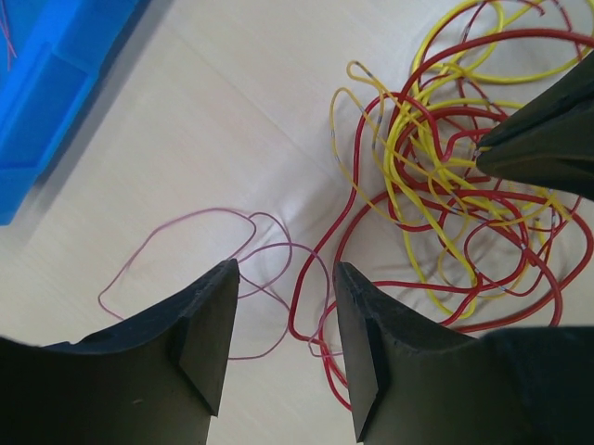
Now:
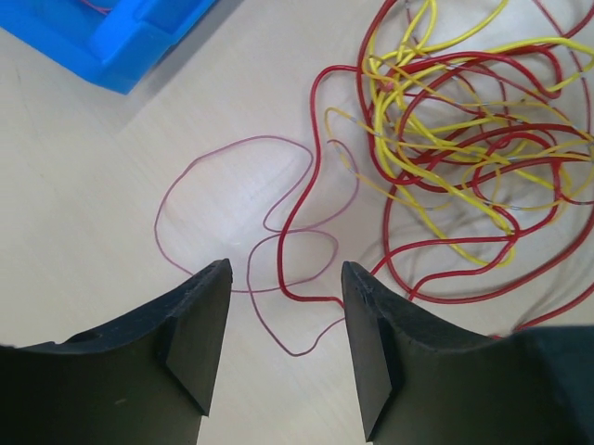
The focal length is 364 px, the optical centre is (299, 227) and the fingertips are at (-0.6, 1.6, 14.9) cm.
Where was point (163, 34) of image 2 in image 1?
[26, 170]
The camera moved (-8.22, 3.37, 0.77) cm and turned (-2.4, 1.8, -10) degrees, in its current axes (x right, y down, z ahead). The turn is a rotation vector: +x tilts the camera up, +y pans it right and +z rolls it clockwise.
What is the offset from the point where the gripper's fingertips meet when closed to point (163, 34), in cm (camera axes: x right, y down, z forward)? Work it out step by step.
In image 1: (26, 170)
Lens distortion: small
With the camera's turn undone = (26, 170) rotated by (2.4, -1.8, 10) degrees = (21, 103)
Parallax in x = 21 − 163 = -142 px
Pixels from centre = 21 − 299 = -278 px
Depth = (focal length × move right − pixels from centre × move ahead) ÷ parallax = (364 × (-8.22) − (-278) × 0.77) ÷ (-142) = (-2992.08 − (-214.06)) ÷ (-142) = -2778.02 ÷ (-142) = 19.6 cm
Right of the camera = (x − centre x) × depth ÷ focal length = (163 − 299) × 19.6 ÷ 364 = -7.3 cm
Down from the camera = (y − centre y) × depth ÷ focal length = (34 − 227) × 19.6 ÷ 364 = -10.4 cm
From the fingertips = (right, down, depth) − fingertips = (-7.3, -10.4, 19.6) − (-0.6, 1.6, 14.9) = (-6.7, -12.0, 4.7) cm
Is that point where the fingertips would close? no
